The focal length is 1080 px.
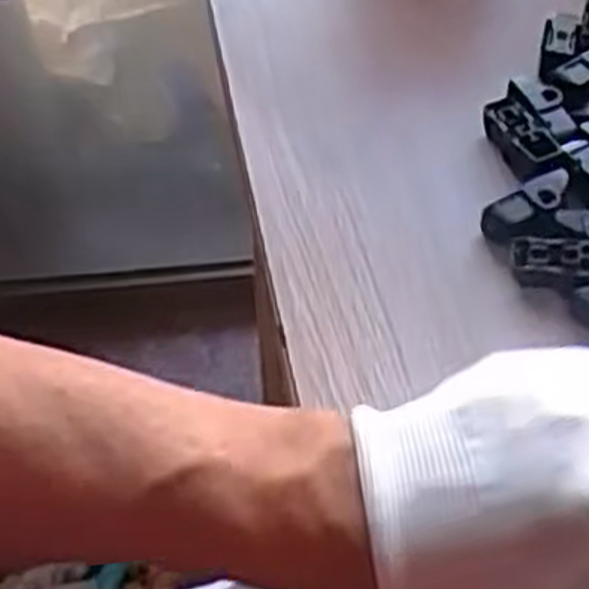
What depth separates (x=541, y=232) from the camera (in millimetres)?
465

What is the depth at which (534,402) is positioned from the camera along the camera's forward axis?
36.6 cm

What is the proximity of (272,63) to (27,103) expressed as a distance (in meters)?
0.753

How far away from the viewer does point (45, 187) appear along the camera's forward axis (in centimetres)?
130.4

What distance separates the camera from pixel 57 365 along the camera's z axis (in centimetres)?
39.7

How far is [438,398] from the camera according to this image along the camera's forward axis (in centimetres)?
38.7

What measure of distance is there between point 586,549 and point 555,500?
0.063 ft

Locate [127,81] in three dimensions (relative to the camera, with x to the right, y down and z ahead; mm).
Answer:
(-206, -265, 1362)

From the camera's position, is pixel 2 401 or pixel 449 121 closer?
pixel 2 401

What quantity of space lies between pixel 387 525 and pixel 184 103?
107.4 centimetres

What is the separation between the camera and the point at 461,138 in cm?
52.5

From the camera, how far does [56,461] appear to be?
374 millimetres

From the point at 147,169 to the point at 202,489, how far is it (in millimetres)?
958

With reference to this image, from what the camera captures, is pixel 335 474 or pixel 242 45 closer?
pixel 335 474

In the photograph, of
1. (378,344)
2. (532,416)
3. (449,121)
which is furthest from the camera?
(449,121)

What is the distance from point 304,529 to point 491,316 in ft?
0.477

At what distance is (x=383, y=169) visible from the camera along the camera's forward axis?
0.526 metres

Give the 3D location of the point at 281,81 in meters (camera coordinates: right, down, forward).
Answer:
(-0.007, -0.110, 0.558)

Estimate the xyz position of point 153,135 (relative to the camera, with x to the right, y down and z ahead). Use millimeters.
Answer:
(-180, -205, 1410)

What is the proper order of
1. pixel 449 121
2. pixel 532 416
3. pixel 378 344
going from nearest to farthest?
1. pixel 532 416
2. pixel 378 344
3. pixel 449 121

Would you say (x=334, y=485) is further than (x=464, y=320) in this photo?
No

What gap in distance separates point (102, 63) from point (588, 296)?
1012mm

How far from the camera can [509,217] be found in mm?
471
